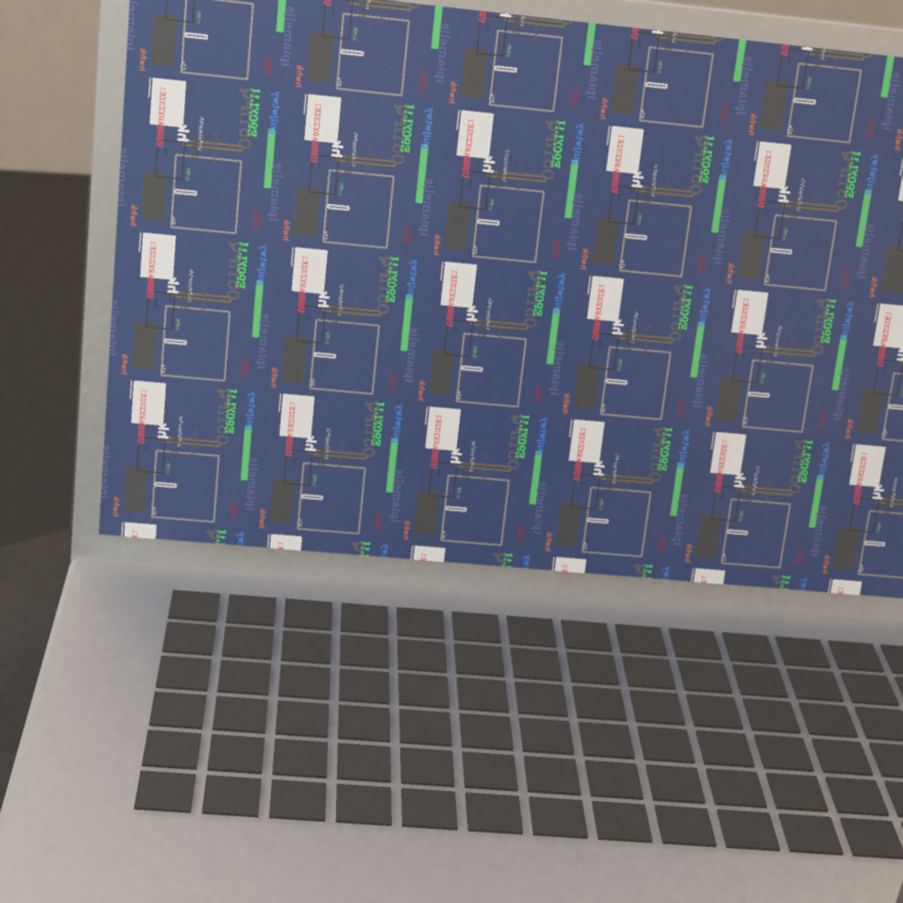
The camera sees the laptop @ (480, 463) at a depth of 60 cm.
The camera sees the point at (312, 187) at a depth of 57 cm.
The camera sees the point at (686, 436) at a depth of 60 cm.
